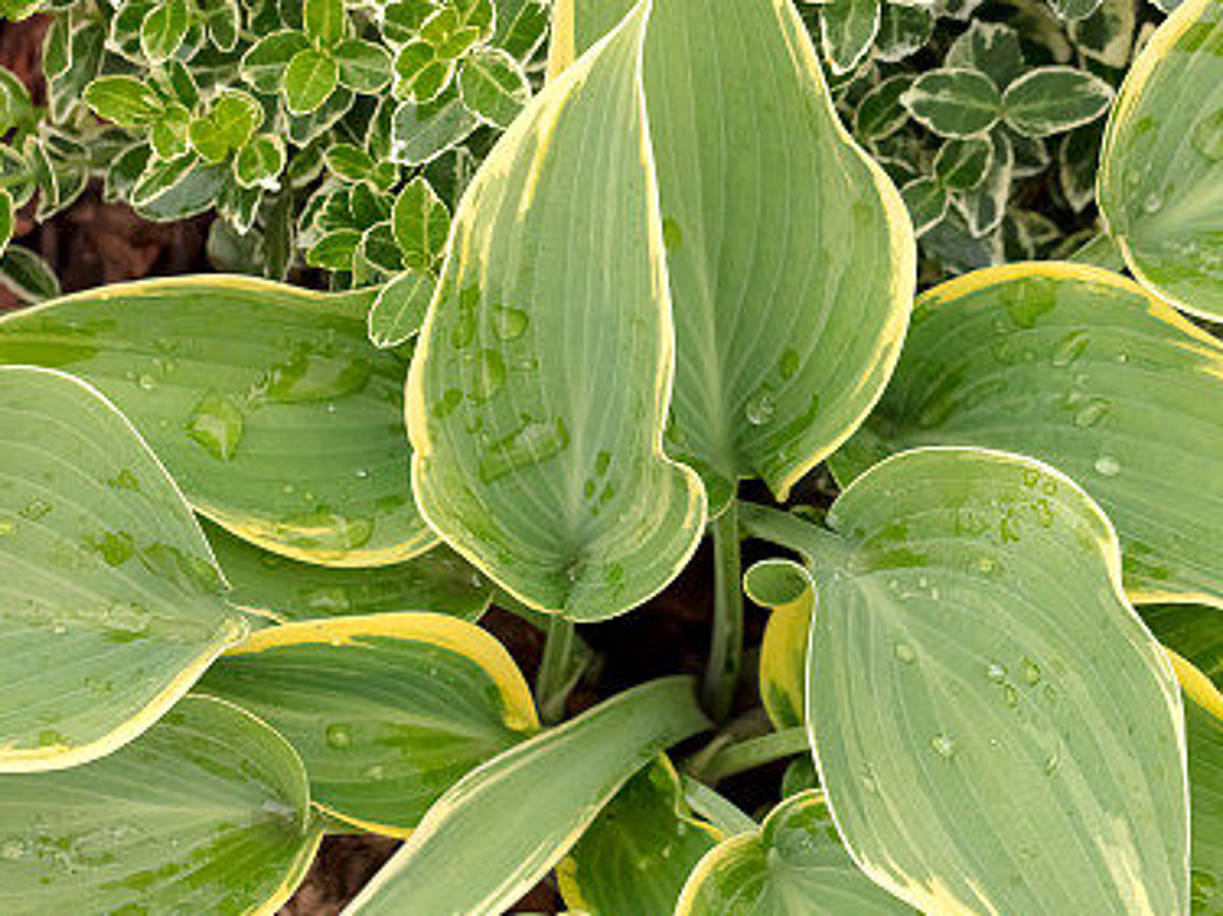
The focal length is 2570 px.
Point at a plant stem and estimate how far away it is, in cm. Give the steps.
Position in the image: (725, 617)
Opposite edges: (722, 718), (728, 506)
Size in pixels = √((728 - 722)² + (718 - 506)²) = 212 px
True size ≈ 5.1 cm
Depth = focal length × true size / size in pixels = 2570 × 5.1 / 212 = 61.8 cm
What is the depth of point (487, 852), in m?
0.524
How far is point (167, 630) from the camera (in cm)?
52.0
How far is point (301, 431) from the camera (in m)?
0.558
